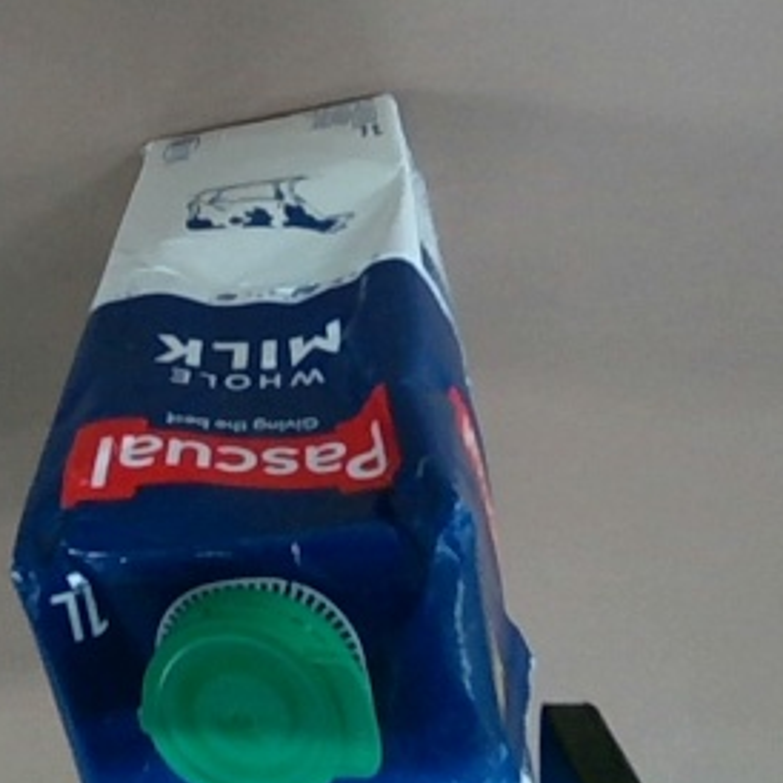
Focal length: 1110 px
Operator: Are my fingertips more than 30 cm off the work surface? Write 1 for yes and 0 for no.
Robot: 0.
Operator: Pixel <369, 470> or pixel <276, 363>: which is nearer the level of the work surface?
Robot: Pixel <276, 363>.
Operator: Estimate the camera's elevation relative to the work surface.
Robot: 31.6 cm.
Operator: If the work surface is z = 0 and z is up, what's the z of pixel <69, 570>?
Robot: 18.5 cm.
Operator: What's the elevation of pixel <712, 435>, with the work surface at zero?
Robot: 0.0 cm.
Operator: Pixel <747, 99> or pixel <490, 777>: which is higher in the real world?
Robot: Pixel <490, 777>.
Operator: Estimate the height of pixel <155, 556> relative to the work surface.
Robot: 18.6 cm.
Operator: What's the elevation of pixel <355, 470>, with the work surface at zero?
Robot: 17.2 cm.
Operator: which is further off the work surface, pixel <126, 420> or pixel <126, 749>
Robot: Pixel <126, 749>.
